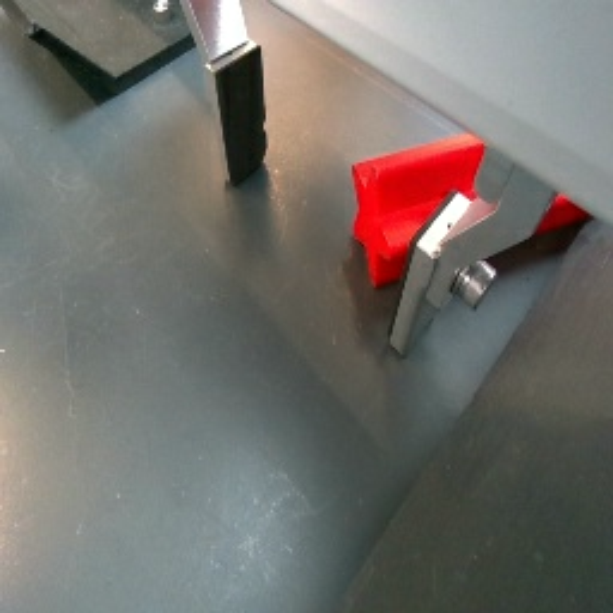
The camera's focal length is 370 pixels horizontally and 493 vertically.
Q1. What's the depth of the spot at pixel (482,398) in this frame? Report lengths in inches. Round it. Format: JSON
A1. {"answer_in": 4}

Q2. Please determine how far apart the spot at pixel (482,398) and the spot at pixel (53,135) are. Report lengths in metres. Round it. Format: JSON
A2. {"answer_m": 0.21}

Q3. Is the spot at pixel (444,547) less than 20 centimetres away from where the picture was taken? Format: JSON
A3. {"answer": true}

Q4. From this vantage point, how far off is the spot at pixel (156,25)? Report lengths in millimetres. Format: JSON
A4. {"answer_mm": 219}

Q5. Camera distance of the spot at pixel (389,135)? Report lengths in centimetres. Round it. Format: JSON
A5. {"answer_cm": 18}

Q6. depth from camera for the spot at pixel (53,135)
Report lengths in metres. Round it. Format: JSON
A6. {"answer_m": 0.19}

